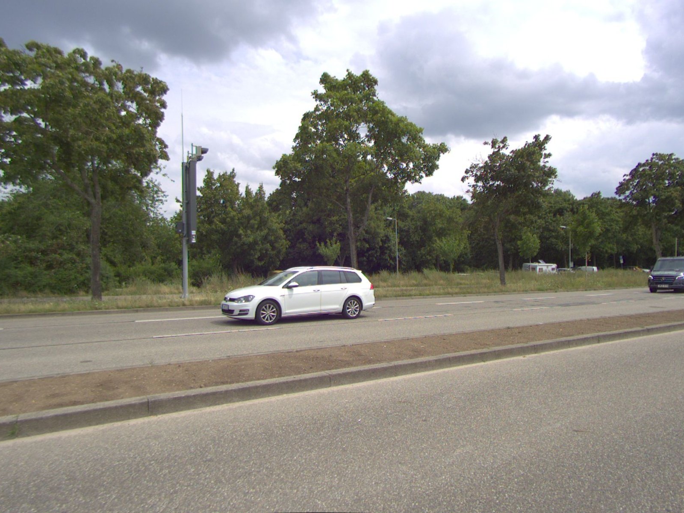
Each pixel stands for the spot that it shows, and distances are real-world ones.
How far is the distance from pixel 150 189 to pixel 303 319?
55.7ft

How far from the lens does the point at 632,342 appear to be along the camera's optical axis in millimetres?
8040

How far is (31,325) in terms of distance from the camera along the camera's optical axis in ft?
33.0

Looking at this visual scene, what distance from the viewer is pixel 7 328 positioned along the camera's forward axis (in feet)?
31.2

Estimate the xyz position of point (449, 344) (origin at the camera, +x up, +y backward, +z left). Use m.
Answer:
(-1.36, -6.86, -1.73)

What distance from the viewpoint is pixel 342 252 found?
45.7m

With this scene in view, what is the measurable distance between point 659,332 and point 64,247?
23.6 metres

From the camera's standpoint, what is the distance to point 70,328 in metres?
9.55

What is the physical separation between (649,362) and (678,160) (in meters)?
46.8

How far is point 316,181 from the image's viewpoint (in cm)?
2258

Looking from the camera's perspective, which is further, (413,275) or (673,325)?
(413,275)

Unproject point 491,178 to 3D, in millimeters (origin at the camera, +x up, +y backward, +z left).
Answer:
(4743, -27235, -9461)

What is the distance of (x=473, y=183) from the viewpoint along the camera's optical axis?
28.0 metres

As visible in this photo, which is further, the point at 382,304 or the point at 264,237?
the point at 264,237

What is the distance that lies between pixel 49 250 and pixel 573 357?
2255 centimetres

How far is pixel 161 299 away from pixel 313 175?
9.22 m

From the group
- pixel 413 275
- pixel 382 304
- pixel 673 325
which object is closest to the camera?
pixel 673 325

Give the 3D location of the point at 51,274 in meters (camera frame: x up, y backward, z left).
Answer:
(-0.80, -19.25, 13.72)

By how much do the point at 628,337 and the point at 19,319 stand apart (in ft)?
49.8

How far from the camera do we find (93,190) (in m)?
17.7

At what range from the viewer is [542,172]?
25.9 metres

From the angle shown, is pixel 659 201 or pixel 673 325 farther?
pixel 659 201

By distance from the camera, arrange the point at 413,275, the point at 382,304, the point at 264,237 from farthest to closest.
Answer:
the point at 264,237 → the point at 413,275 → the point at 382,304
